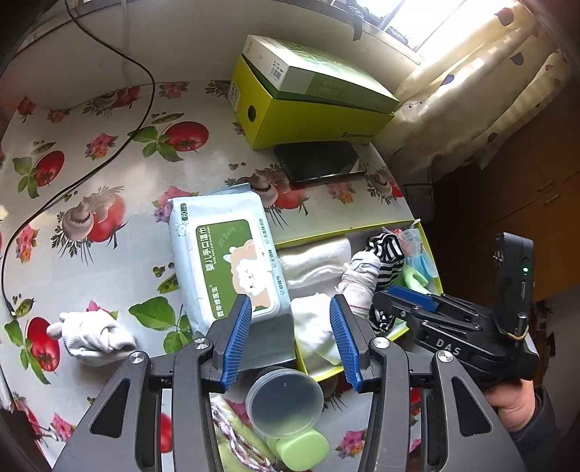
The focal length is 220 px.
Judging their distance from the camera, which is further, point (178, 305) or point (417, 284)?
point (417, 284)

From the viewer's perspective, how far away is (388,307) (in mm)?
192

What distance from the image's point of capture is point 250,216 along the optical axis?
201mm

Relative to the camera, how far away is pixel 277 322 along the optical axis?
0.185m

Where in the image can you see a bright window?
(409,21)

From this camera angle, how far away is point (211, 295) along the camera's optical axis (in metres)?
0.162

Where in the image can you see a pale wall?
(90, 61)

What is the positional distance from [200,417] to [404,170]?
23.39 inches

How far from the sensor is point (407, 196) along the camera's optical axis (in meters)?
0.659

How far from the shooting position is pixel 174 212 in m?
0.182

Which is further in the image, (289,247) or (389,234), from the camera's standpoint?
(389,234)

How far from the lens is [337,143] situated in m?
0.373

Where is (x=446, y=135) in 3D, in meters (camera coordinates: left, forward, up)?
(-0.373, 0.381, 0.254)

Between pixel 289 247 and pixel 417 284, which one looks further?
pixel 417 284

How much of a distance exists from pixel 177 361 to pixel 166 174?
255 mm

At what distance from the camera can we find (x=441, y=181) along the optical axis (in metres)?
0.784

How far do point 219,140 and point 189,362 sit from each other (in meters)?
0.309

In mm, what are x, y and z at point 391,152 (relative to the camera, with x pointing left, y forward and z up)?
(-234, 440, 208)

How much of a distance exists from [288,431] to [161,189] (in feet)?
0.976
